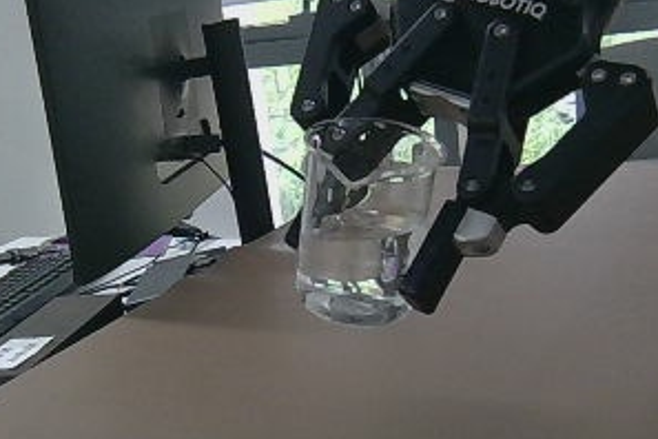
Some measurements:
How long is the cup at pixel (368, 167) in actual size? 7.1 centimeters, roughly.
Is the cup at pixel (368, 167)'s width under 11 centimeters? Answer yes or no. Yes.
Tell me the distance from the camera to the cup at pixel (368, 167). Close to 34.8 centimeters.
